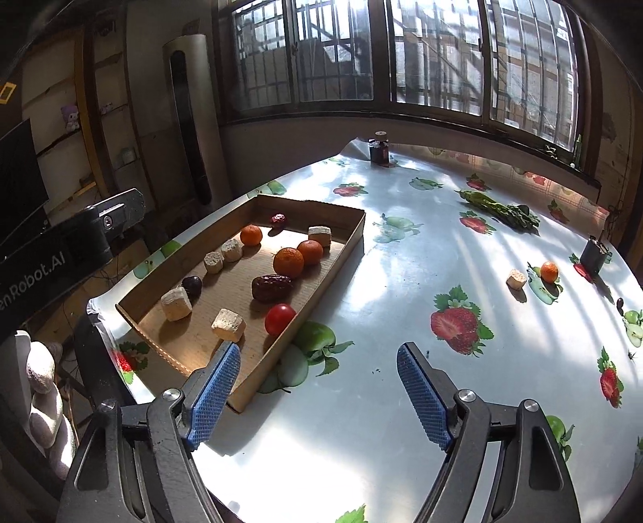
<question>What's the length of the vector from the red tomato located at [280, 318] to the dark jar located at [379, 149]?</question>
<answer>611 millimeters</answer>
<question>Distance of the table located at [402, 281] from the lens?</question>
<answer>278 millimeters</answer>
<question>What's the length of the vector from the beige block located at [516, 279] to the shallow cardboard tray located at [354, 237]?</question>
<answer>225 millimeters</answer>
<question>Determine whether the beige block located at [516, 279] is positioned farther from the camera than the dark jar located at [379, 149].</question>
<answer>no</answer>
